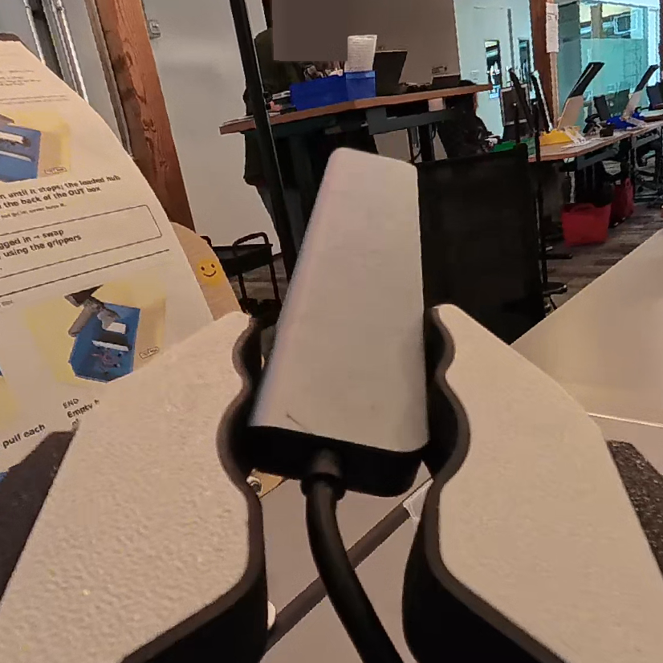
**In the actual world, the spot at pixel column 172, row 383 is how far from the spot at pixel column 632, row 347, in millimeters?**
approx 1115 mm

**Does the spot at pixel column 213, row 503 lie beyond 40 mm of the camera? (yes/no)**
Yes

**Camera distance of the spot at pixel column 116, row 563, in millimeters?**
I'd estimate 73 mm.

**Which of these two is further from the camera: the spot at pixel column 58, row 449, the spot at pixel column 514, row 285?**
The spot at pixel column 514, row 285 is deeper.

